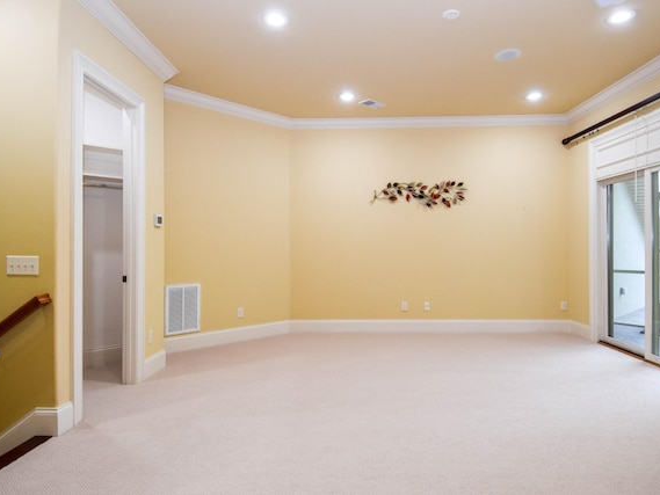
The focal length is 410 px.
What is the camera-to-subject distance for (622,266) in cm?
477

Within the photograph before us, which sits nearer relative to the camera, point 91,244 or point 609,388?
point 609,388

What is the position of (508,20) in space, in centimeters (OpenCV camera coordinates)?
(143, -182, 323)

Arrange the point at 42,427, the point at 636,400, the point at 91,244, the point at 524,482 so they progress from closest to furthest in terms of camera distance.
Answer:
the point at 524,482, the point at 42,427, the point at 636,400, the point at 91,244

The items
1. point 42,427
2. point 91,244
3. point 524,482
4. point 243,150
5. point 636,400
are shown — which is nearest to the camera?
point 524,482

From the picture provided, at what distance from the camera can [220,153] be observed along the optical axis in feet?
16.8

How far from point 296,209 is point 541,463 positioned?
4.32 meters

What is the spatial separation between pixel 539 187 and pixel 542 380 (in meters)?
3.04

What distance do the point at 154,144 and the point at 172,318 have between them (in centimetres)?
193

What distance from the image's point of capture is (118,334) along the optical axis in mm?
4464

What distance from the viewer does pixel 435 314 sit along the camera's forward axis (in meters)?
5.71

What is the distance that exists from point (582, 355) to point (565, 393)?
4.74 ft

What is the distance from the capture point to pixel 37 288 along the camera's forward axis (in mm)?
2601

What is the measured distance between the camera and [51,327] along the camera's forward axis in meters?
2.61

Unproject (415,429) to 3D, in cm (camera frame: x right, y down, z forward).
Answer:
(56, 119, 265)

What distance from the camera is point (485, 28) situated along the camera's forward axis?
11.0ft

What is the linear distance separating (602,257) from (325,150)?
385cm

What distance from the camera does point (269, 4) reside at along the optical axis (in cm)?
307

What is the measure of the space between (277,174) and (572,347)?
14.2 ft

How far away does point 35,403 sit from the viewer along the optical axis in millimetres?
2615

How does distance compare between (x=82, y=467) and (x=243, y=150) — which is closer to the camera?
(x=82, y=467)

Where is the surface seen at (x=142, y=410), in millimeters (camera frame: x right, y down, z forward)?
(-1372, 1196, 3023)

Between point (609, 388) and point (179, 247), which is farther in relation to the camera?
point (179, 247)
